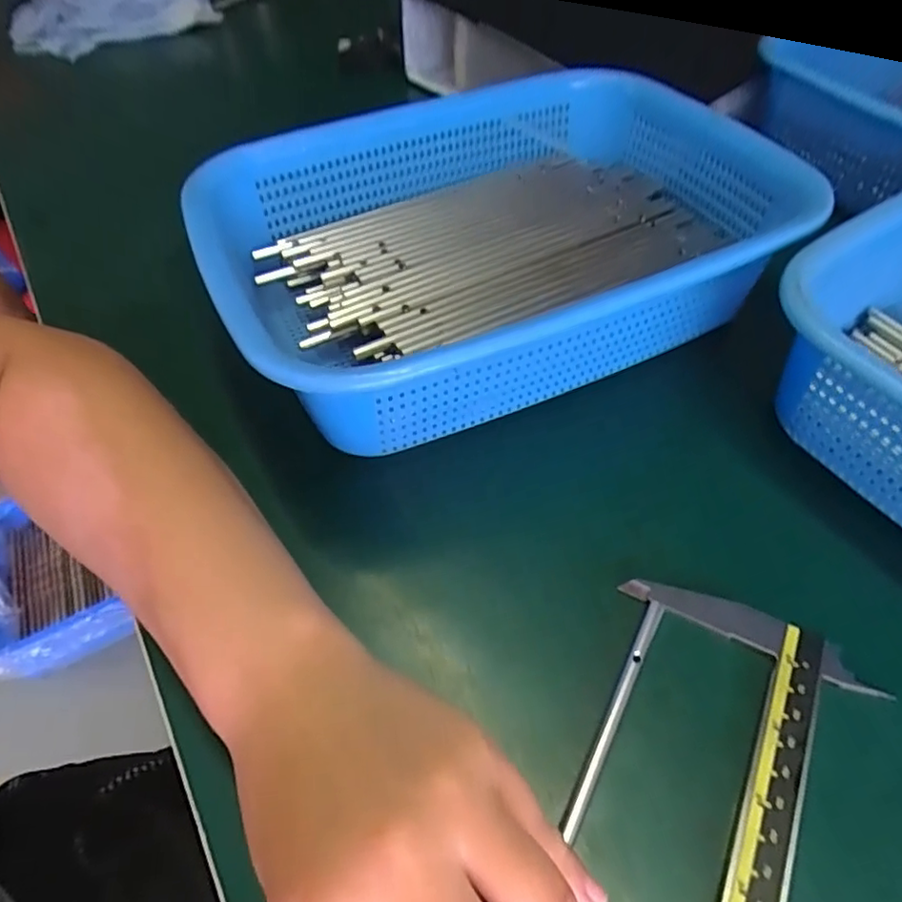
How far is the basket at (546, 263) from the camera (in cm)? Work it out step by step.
Edge pixels: (236, 348), (805, 161)
True size ≈ 31.4 cm
Size in the image = √((805 − 236)² + (348 − 161)²) = 599 px
Focal length ≈ 600 px
Depth = focal length × true size ÷ size in the image = 600 × 31.4 ÷ 599 = 31.5 cm
